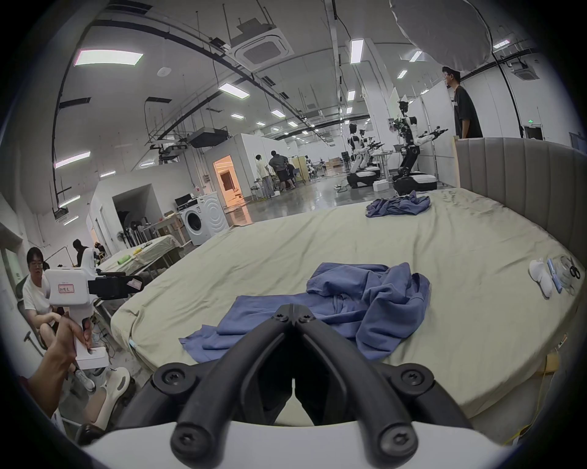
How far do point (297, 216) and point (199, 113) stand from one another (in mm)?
8248

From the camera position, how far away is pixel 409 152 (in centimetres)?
204.5

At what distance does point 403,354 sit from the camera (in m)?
0.207

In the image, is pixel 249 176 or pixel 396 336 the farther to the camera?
pixel 249 176

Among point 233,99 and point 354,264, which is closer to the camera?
point 354,264

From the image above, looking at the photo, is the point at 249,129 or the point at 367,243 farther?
the point at 249,129

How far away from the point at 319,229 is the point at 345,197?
2.934 metres

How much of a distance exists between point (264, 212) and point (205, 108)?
616.7 cm

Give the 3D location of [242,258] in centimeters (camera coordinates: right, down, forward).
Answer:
(-22.9, 10.4, 75.5)

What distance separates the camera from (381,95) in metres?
4.133

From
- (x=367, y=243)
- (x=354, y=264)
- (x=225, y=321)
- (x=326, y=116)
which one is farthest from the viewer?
(x=326, y=116)

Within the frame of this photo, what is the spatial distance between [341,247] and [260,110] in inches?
336.99

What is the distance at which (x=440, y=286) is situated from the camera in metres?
0.295

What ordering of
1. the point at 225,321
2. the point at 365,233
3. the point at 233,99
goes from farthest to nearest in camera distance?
1. the point at 233,99
2. the point at 365,233
3. the point at 225,321

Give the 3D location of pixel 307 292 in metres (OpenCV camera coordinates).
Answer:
(0.035, 0.145, 0.422)

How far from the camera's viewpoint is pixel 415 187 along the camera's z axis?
2.059 meters

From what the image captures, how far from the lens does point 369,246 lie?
557 millimetres

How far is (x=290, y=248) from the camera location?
0.724 m

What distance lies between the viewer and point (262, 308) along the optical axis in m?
0.407

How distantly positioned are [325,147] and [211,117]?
5.411 m

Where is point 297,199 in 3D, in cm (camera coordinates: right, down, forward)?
(11.7, -97.6, 468.6)

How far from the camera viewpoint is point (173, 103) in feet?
14.468

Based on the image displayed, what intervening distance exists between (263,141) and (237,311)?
28.235 ft
